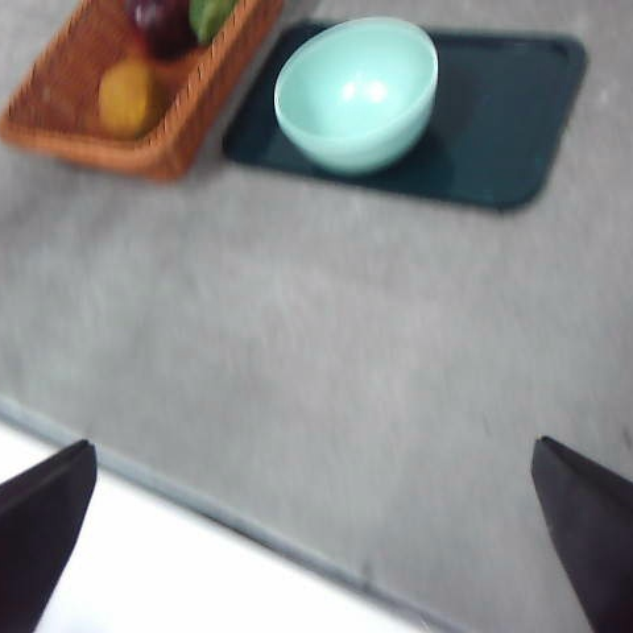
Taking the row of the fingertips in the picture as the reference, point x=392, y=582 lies below it.
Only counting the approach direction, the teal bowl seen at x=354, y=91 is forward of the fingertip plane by 16.1 inches.
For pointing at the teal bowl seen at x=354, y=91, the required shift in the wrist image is up.
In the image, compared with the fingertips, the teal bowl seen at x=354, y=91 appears higher.
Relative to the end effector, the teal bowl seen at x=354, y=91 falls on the right.
